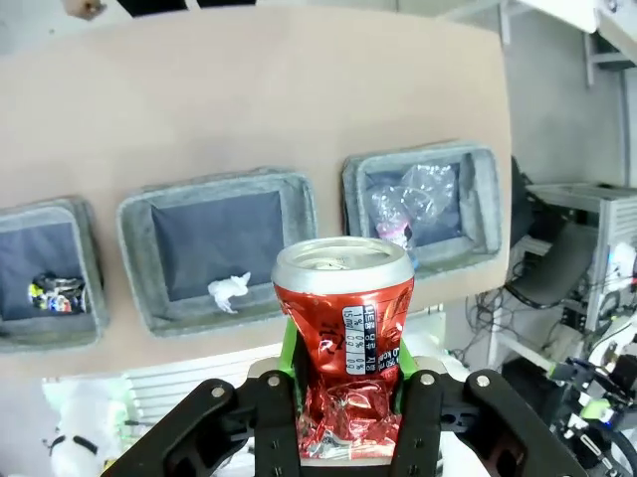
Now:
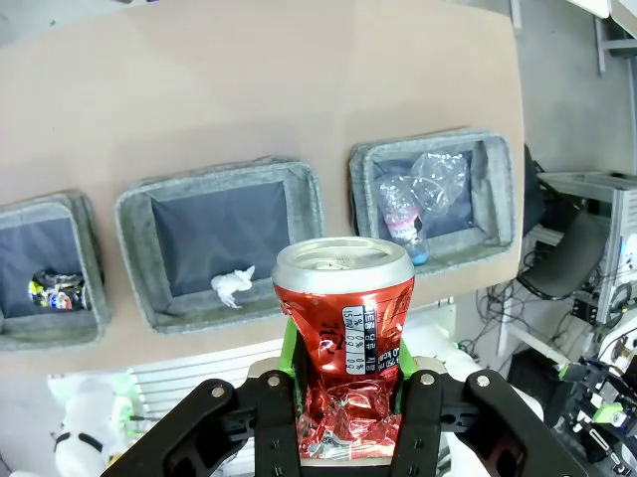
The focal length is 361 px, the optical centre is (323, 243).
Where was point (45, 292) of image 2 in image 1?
[44, 295]
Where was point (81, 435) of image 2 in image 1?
[76, 438]
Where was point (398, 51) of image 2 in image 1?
[390, 66]
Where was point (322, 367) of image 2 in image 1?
moved
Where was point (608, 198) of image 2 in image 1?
[595, 208]
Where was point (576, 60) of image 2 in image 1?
[565, 73]
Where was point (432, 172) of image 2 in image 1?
[421, 183]
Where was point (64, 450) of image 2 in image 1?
[59, 453]
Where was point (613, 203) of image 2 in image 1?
[600, 213]
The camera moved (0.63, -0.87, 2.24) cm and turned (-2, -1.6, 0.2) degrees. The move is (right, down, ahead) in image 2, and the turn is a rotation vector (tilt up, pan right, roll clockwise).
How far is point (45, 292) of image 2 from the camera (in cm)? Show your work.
Match in image 1: (44, 295)
Lens distortion: too large to triangulate
Depth ≈ 44.9 cm
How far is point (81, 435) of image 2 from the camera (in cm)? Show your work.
Match in image 1: (76, 438)
Lens distortion: too large to triangulate
Depth ≈ 52.2 cm
